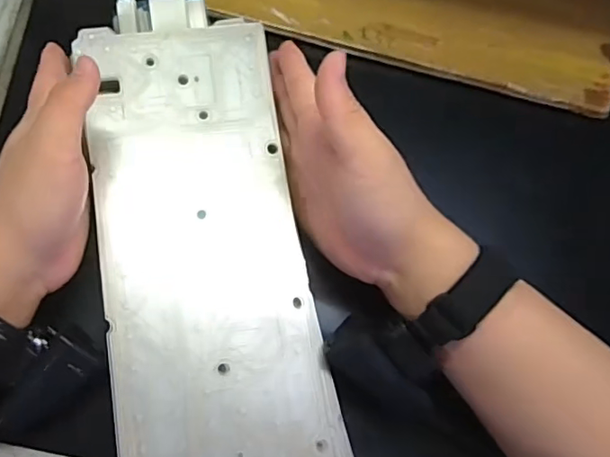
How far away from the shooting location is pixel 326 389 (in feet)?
1.093

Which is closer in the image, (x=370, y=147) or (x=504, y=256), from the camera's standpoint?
(x=370, y=147)

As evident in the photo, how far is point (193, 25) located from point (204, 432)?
0.271 metres

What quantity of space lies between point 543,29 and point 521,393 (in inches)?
11.68

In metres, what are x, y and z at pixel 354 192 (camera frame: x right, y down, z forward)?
(0.025, -0.018, 0.308)

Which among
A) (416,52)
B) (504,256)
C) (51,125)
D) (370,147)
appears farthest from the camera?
(416,52)

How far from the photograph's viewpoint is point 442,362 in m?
0.339

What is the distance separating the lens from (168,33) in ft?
1.217

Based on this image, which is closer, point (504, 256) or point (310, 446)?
point (310, 446)

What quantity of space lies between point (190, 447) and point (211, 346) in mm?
60

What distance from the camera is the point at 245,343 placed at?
321 mm

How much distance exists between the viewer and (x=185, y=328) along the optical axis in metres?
0.315

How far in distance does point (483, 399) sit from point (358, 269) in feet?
0.343

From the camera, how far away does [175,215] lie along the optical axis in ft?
1.108

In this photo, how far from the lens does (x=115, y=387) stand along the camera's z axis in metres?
0.297

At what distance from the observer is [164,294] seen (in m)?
0.319

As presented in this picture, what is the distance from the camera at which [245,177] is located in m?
0.357

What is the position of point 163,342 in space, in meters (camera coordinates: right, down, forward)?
(-0.085, 0.068, 0.310)

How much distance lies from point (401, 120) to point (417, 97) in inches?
0.91

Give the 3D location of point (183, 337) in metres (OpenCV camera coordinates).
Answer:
(-0.073, 0.066, 0.313)

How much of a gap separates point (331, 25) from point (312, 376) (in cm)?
26.1

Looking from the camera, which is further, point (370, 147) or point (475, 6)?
point (475, 6)

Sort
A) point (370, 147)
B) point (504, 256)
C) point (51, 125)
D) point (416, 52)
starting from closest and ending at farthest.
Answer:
1. point (51, 125)
2. point (370, 147)
3. point (504, 256)
4. point (416, 52)
